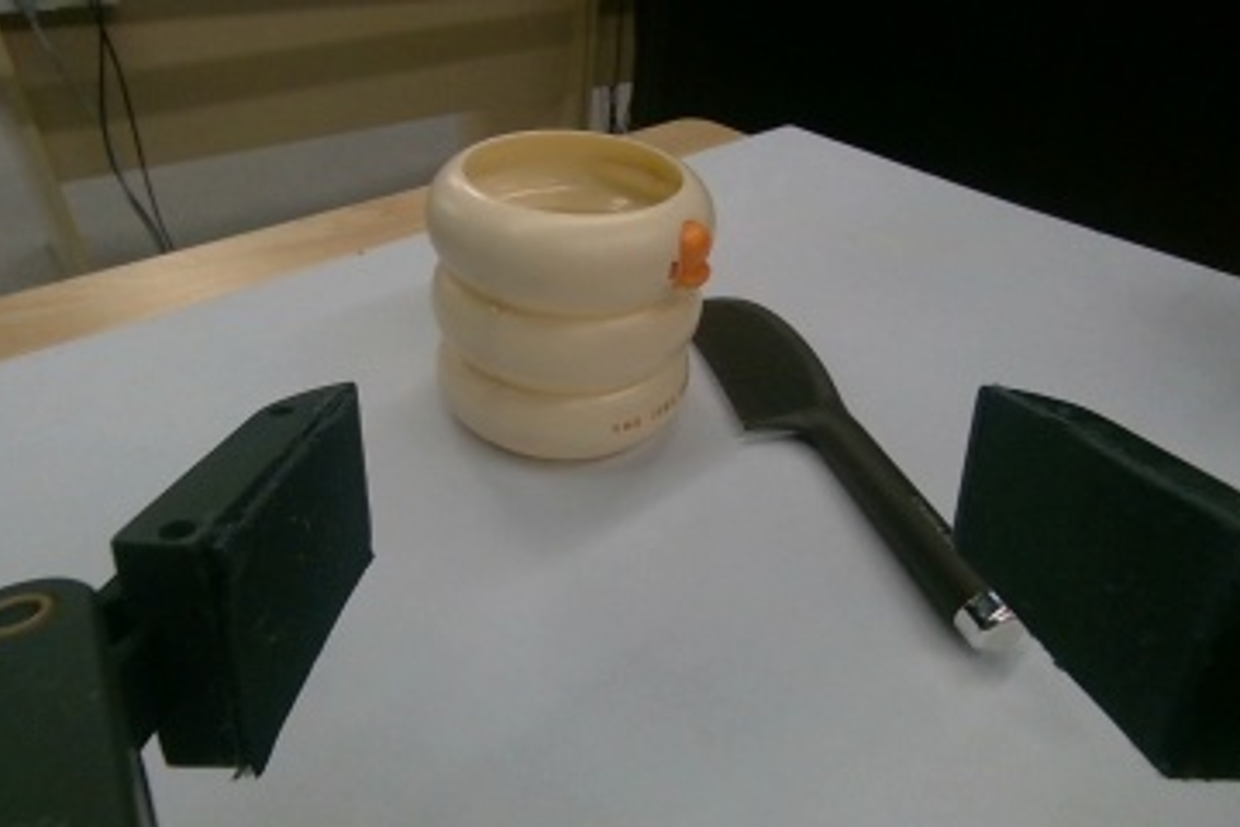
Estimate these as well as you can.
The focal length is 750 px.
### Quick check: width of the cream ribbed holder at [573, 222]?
Approx. 96 mm.

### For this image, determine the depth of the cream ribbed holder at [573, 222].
Approx. 232 mm.

